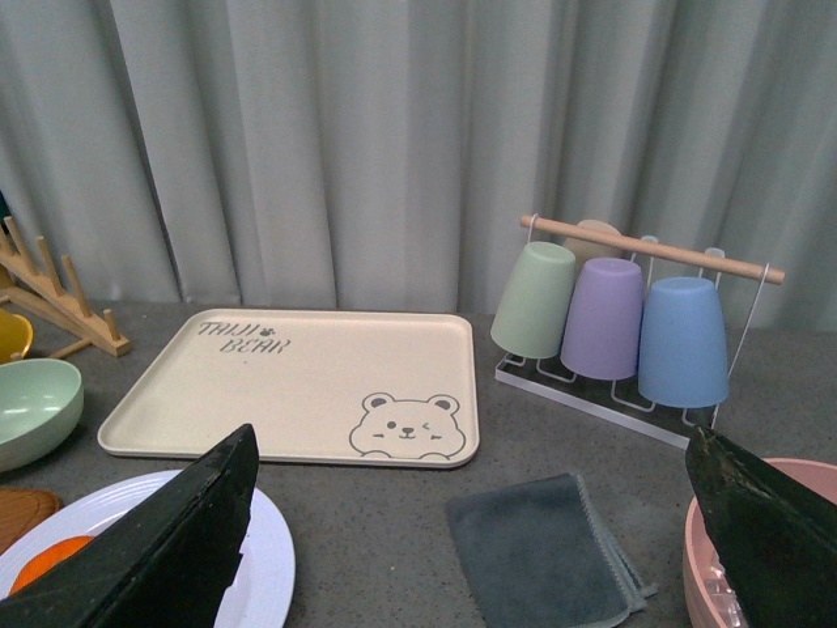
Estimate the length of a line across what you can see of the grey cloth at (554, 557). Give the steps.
Actual size ≈ 12.2 cm
Endpoints: (465, 577), (617, 544)
Size in pixels = √((617 - 465)² + (577 - 544)²) = 156 px
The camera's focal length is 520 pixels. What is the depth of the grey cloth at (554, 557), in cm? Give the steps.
Distance = focal length · actual size / size in pixels = 520 · 12.2 / 156 = 40.7 cm
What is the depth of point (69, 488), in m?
0.47
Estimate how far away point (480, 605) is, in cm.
36.5
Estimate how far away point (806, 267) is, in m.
0.69
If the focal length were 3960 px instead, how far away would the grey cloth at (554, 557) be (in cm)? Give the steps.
Distance = focal length · actual size / size in pixels = 3960 · 12.2 / 156 = 309.7 cm
